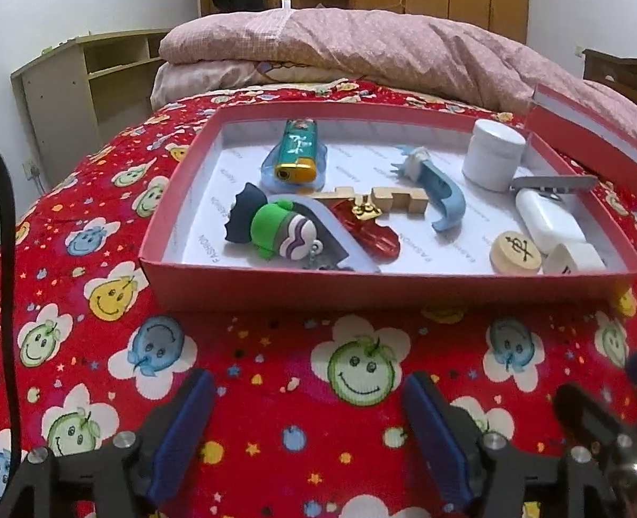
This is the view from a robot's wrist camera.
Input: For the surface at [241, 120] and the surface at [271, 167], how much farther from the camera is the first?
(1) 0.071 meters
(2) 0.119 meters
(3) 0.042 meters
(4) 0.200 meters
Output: (3)
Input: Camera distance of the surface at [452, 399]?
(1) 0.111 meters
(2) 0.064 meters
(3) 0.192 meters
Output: (1)
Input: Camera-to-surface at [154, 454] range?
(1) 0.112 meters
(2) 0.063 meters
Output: (2)
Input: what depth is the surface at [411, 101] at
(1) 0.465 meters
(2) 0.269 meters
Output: (1)
